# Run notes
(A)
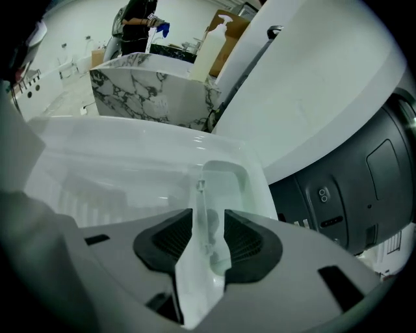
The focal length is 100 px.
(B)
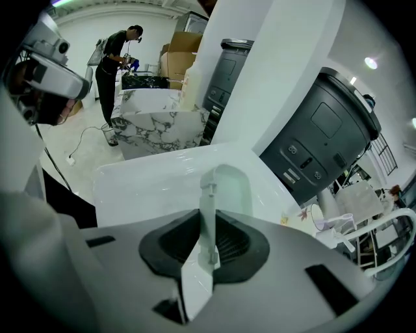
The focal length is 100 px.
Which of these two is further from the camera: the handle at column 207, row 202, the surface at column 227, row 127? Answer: surface at column 227, row 127
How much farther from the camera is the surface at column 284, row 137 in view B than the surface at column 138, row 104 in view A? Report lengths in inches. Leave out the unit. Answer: 7.5
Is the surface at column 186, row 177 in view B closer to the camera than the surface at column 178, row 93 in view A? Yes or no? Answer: yes
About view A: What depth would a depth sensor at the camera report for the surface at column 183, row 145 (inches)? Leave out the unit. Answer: 5.2
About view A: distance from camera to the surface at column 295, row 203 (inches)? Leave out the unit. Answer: 11.7
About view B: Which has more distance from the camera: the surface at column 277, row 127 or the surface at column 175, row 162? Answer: surface at column 277, row 127
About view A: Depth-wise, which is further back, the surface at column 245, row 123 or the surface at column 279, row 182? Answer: surface at column 279, row 182
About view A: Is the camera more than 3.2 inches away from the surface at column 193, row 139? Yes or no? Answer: yes
